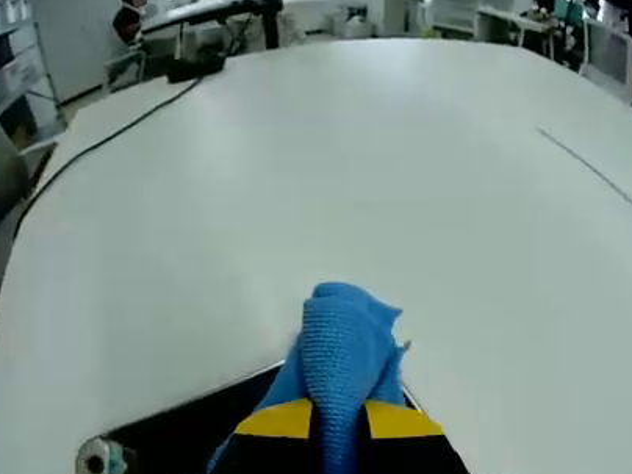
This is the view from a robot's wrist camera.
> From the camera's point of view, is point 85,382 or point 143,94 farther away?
point 143,94
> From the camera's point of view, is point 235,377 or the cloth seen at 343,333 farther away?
point 235,377
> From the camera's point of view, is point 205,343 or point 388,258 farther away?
point 388,258
